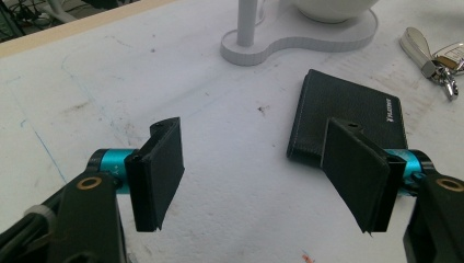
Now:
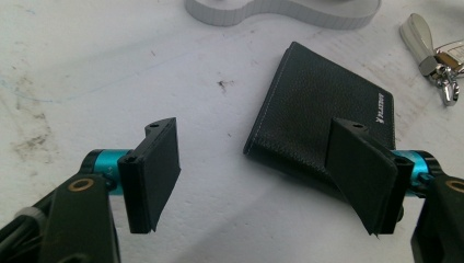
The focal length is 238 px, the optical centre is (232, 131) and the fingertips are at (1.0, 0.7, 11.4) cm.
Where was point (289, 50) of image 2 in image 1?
[308, 76]
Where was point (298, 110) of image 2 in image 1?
[322, 120]
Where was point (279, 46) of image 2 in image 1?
[299, 73]
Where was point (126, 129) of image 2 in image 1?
[201, 150]
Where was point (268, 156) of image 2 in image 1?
[306, 156]
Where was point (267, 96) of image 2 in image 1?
[297, 113]
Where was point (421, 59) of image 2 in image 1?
[422, 64]
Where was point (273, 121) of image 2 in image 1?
[305, 130]
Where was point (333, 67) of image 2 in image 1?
[344, 84]
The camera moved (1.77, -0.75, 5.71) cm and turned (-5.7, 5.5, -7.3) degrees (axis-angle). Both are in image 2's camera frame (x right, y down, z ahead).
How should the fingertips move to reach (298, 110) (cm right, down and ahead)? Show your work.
Match in image 1: (322, 120)
Lens distortion: small
Corrected for the turn = (322, 120) rotated by (5.7, -5.5, 7.3) degrees = (299, 107)
Shift in y = 107 - 110 = -3 px, too small to triangulate
Depth: about 15.9 cm
Right of the camera = (x - centre x) * depth / focal length = (298 - 232) * 15.9 / 238 = 4.4 cm
Down from the camera = (y - centre y) * depth / focal length = (110 - 131) * 15.9 / 238 = -1.4 cm
From the fingertips = (right, down, depth) - fingertips = (4.4, -1.4, 15.9) - (1.0, 0.7, 11.4) = (3.4, -2.1, 4.5) cm
If I closed now, would that point be between the fingertips? no
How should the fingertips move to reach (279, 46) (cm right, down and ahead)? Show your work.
Match in image 1: (299, 73)
Lens distortion: small
Corrected for the turn = (299, 73) rotated by (5.7, -5.5, 7.3) degrees = (285, 57)
Shift in y = 57 - 46 = 11 px
Pixels from centre = 57 - 131 = -74 px
Depth = (focal length * move down - pixels from centre * move ahead) / shift = (238 * (-0.75) - (-74) * 5.71) / 11 = (-178.5 - (-422.54)) / 11 = 244.04 / 11 = 22.2 cm
Right of the camera = (x - centre x) * depth / focal length = (279 - 232) * 22.2 / 238 = 4.4 cm
Down from the camera = (y - centre y) * depth / focal length = (46 - 131) * 22.2 / 238 = -7.9 cm
From the fingertips = (right, down, depth) - fingertips = (4.4, -7.9, 22.2) - (1.0, 0.7, 11.4) = (3.4, -8.6, 10.8) cm
If I closed now, would that point be between the fingertips? no
